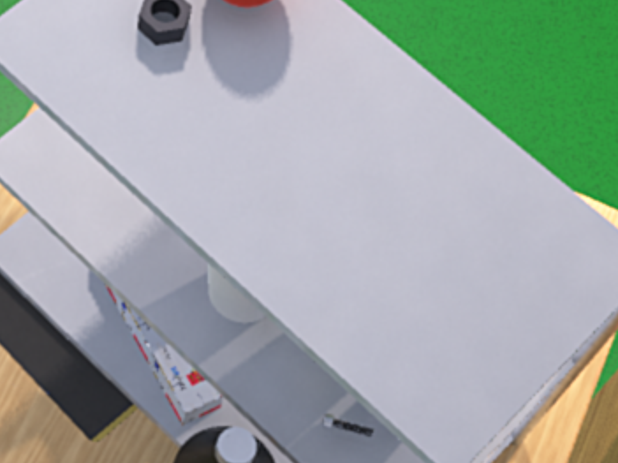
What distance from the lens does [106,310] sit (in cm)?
157.6

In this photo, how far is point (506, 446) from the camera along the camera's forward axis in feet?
5.191

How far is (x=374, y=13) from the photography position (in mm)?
2823

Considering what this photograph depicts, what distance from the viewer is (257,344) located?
1375mm

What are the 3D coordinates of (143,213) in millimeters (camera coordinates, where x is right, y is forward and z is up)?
(-148, 1414, 16)

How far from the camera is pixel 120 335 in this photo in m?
1.567

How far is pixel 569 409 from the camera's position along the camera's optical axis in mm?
1626

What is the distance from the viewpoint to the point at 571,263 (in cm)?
123.7

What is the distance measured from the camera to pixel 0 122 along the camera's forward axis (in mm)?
2601

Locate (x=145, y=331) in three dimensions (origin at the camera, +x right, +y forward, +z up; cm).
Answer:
(-15.9, 153.6, -9.8)

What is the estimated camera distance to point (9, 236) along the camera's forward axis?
1595 mm
